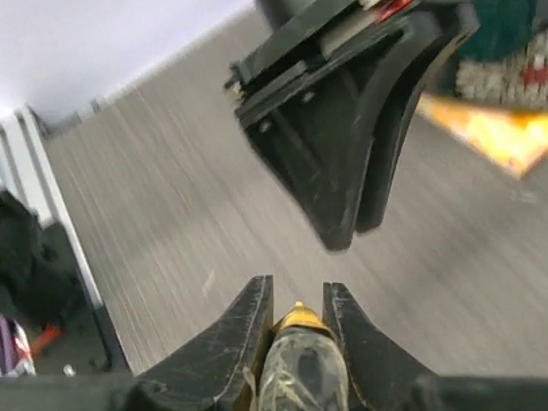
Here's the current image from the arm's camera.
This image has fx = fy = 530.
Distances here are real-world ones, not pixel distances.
Measured point to point, the spot at x=55, y=7 and the spot at x=240, y=93 are 20.6 in apart.
Measured point to point, the spot at x=304, y=262 and the spot at x=229, y=278 are 2.9 in apart.
Measured point to point, the spot at x=335, y=37 and the spot at x=451, y=31 are 2.1 in apart.
The camera is separated from the spot at x=55, y=7 by 26.1 in.
The depth of the spot at x=335, y=37 is 8.7 in.
